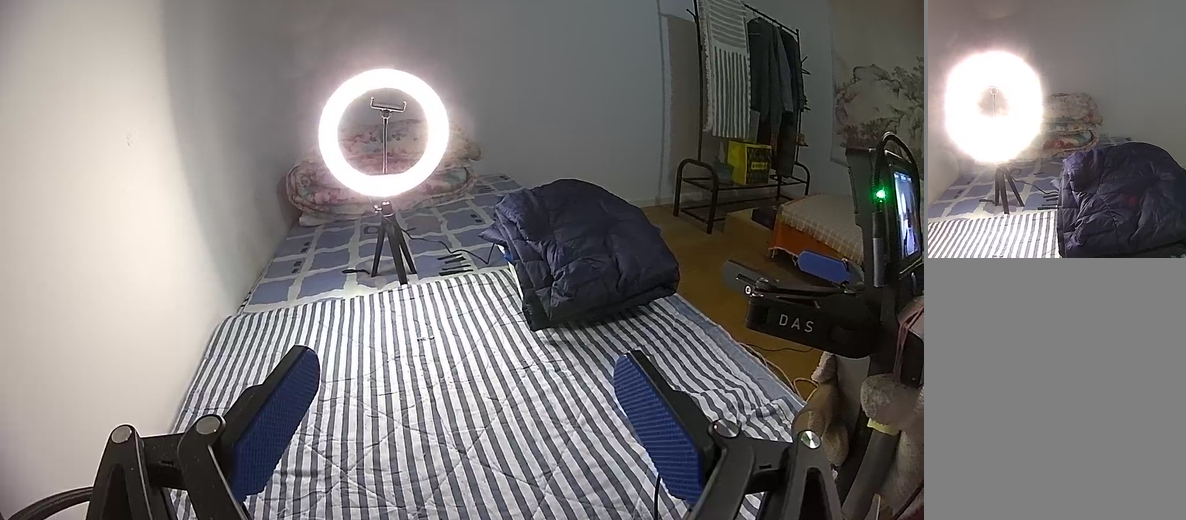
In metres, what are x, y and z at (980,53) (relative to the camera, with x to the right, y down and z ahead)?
(-0.517, -0.516, 1.553)

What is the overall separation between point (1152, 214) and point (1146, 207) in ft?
0.067

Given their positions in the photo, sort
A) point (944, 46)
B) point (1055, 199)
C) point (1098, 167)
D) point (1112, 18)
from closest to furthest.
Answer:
point (1098, 167) < point (1055, 199) < point (944, 46) < point (1112, 18)

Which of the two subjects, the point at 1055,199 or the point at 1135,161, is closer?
the point at 1135,161

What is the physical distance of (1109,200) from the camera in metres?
0.461

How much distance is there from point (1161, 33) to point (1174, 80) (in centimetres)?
35.5

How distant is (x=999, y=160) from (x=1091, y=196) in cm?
35.1

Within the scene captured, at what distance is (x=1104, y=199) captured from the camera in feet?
1.536

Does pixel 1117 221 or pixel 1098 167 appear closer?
pixel 1117 221

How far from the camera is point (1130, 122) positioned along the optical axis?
65.75 inches

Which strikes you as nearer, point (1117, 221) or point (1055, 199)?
point (1117, 221)

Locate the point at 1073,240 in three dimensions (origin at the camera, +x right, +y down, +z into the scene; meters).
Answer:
(0.024, 0.193, 0.403)

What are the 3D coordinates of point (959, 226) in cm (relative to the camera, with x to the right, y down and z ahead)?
(-31.1, 27.1, 68.0)

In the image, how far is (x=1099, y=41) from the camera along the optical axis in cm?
158.1

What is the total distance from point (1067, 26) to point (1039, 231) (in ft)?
4.472

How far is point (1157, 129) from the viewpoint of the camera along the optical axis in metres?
1.659

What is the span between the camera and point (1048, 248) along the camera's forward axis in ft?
1.706

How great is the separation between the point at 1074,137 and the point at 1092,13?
88.1cm

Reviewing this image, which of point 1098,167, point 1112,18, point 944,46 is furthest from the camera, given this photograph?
point 1112,18

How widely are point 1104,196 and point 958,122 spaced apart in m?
0.446

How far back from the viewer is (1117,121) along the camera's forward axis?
66.05 inches

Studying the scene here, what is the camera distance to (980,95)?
694 mm

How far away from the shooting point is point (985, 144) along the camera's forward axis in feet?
2.295
